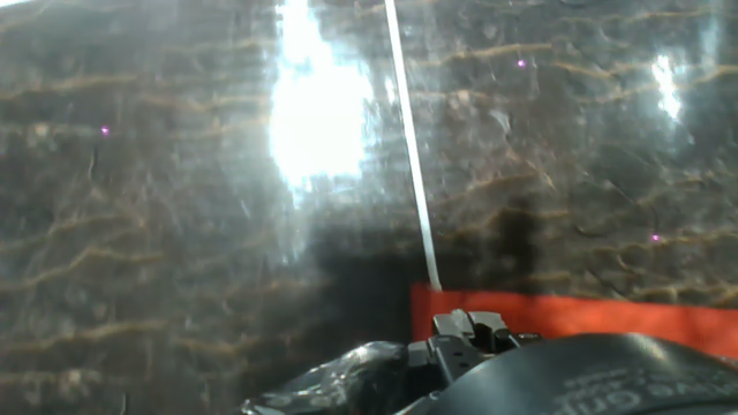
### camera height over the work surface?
It's 33.0 centimeters up.

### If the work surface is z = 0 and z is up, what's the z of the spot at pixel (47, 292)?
It's 0.0 centimeters up.

